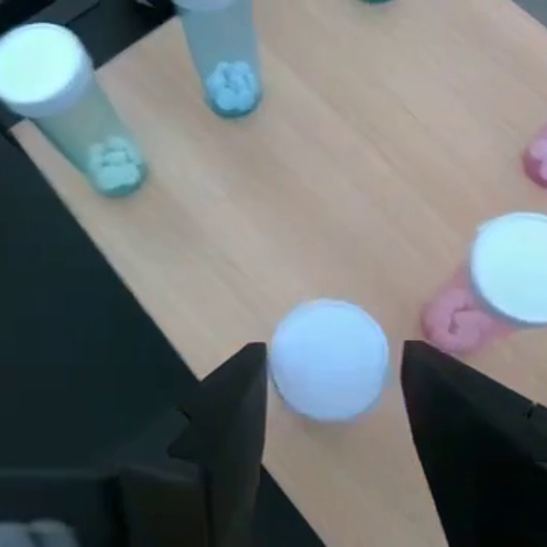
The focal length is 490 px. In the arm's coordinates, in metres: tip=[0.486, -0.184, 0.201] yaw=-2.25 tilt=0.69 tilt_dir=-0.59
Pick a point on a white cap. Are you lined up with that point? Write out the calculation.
White cap: at (330, 344)
Where the gripper would land if it went straight down: (334, 359)
Gap right in the image ≈ 0.000 m
Gap up in the image ≈ 0.002 m
Image right, in the arm's axes = (cos(yaw), sin(yaw)) = (cos(-2.25), sin(-2.25)) = (-0.628, -0.778)
Image up, in the arm's axes = (-sin(yaw), cos(yaw)) = (0.778, -0.628)
Move = gap right * image right + gap up * image up = 0.000 * (-0.628, -0.778) + 0.002 * (0.778, -0.628) = (0.002, -0.001) m
Target = tip + move = (0.486, -0.184) + (0.002, -0.001) = (0.488, -0.185) m
Length of the move = sqrt(0.002^2 + (-0.001)^2) = 0.002 m
Lined up (within 0.02 m)? 0.002 < 0.02, so yes
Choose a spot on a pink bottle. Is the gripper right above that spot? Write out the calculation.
Pink bottle: at (518, 287)
Where the gripper would land if it went straight down: (334, 359)
Gap right in the image ≈ 0.041 m
Gap up in the image ≈ 0.013 m
Image right, in the arm's axes = (cos(yaw), sin(yaw)) = (cos(-2.25), sin(-2.25)) = (-0.628, -0.778)
Image up, in the arm's axes = (-sin(yaw), cos(yaw)) = (0.778, -0.628)
Move = gap right * image right + gap up * image up = 0.041 * (-0.628, -0.778) + 0.013 * (0.778, -0.628) = (-0.016, -0.040) m
Target = tip + move = (0.486, -0.184) + (-0.016, -0.040) = (0.470, -0.224) m
Length of the move = sqrt((-0.016)^2 + (-0.040)^2) = 0.043 m
Lined up (within 0.02 m)? 0.043 >= 0.02, so no
